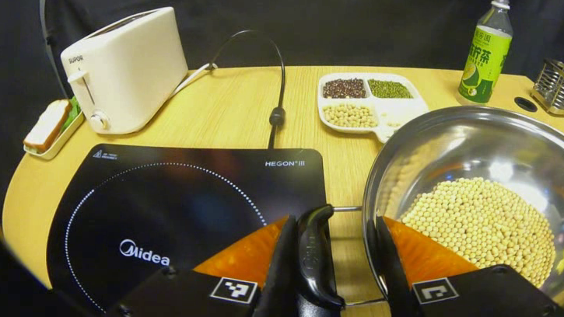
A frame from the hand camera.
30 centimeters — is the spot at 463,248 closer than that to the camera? Yes.
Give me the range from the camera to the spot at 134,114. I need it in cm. Maybe 30.1 centimeters.
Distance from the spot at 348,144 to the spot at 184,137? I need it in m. My estimate is 0.207 meters.
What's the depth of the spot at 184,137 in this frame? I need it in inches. It's roughly 12.2 inches from the lens.
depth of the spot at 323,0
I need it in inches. I'd estimate 16.7 inches.
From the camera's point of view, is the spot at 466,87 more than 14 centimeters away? Yes.
